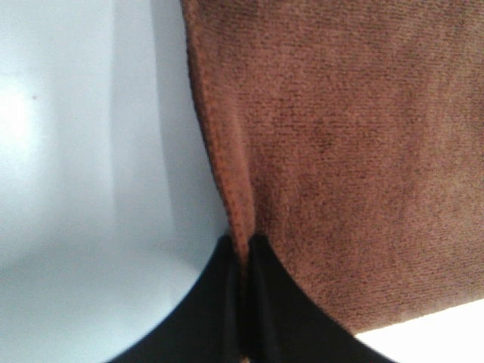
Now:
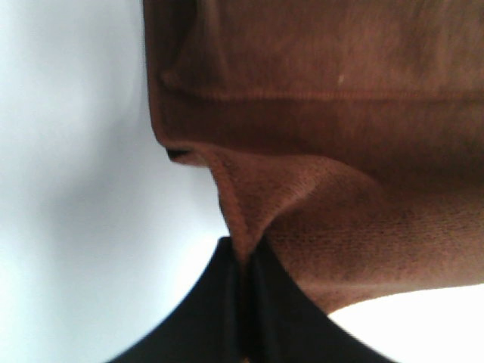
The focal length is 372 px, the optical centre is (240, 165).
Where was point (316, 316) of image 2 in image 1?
on the gripper
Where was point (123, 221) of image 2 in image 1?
out of view
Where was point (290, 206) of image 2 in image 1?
moved
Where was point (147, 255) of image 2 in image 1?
out of view
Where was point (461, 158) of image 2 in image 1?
out of view
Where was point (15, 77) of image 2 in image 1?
out of view
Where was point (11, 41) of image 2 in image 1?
out of view
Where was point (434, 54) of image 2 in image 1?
out of view
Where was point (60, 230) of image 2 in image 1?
out of view
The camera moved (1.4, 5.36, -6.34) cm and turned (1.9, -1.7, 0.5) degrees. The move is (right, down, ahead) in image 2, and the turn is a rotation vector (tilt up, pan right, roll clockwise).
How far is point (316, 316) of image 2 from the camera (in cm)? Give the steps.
Match in image 1: it moves with the camera, so can't triangulate
Depth: about 7.4 cm
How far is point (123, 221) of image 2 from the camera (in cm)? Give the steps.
Match in image 1: out of view, so can't triangulate
Depth: about 18.2 cm
